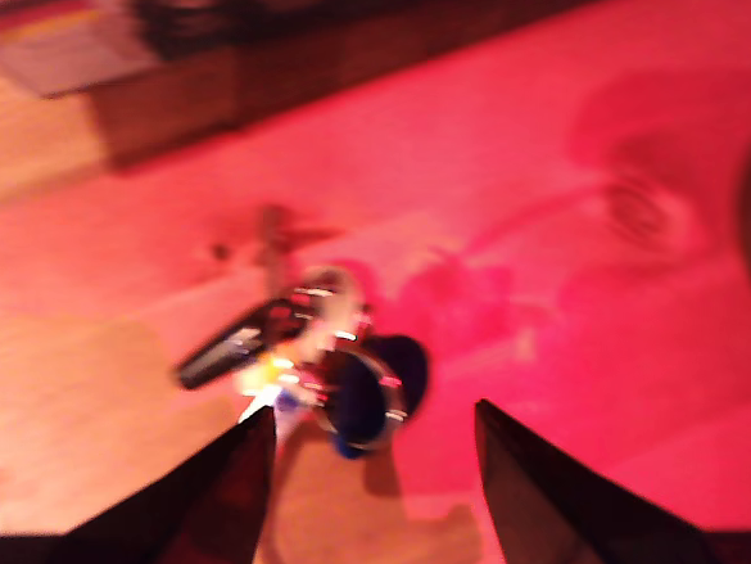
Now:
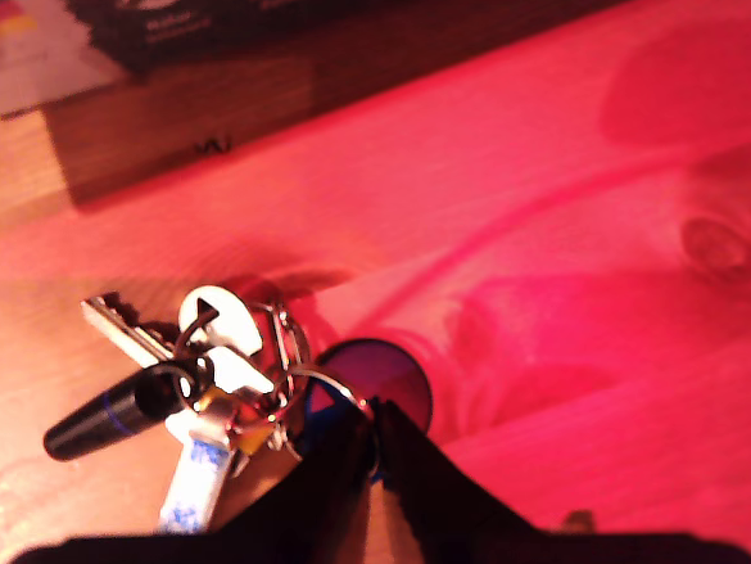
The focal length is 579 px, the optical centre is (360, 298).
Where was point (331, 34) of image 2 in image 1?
[327, 36]
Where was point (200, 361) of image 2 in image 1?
moved
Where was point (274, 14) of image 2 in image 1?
[281, 19]
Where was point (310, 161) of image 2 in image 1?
[310, 138]
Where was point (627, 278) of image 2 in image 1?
[562, 233]
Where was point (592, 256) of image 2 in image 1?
[536, 216]
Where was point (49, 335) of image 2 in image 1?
[89, 280]
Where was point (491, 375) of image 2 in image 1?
[458, 311]
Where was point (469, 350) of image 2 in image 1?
[440, 290]
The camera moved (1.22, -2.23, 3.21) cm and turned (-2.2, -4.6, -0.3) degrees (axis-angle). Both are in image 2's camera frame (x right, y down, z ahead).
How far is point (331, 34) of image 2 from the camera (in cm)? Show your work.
In image 1: (327, 36)
Lens distortion: small
Without the rotation = (327, 36) rotated by (2.2, 4.6, 0.3) degrees = (375, 9)
Shift in x = 375 − 331 = 44 px
Pixels from centre = 375 − 360 = 15 px
Depth = (focal length × move right − pixels from centre × move ahead) / shift = (579 × 1.22 − 15 × 3.21) / 44 = (706.38 − 48.15) / 44 = 658.23 / 44 = 15.0 cm
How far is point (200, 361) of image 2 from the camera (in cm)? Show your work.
In image 1: it moved, so can't triangulate
Depth by eye ≈ 14.0 cm
